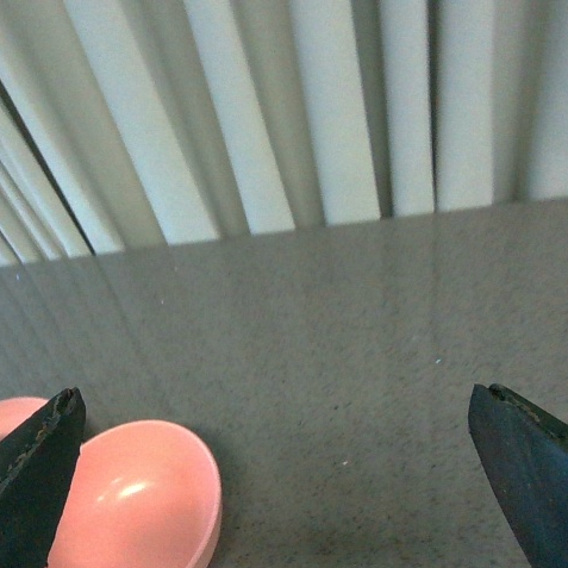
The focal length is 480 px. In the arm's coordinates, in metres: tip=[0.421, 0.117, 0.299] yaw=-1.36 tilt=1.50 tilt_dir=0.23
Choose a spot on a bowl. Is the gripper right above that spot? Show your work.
Bowl: pixel (145, 500)
Where the gripper would land: below the image
Error right in the image ≈ -0.136 m
Error up in the image ≈ 0.135 m
Image right, in the arm's axes = (cos(yaw), sin(yaw)) = (cos(-1.36), sin(-1.36)) = (0.209, -0.978)
Image up, in the arm's axes = (-sin(yaw), cos(yaw)) = (0.978, 0.209)
Move = error right × image right + error up × image up = -0.136 × (0.209, -0.978) + 0.135 × (0.978, 0.209) = (0.104, 0.161) m
Goal = tip + move = (0.421, 0.117) + (0.104, 0.161) = (0.525, 0.278) m
Distance to move = √(0.104² + 0.161²) = 0.192 m
Lined up (within 0.02 m)? 0.192 ≥ 0.02, so no
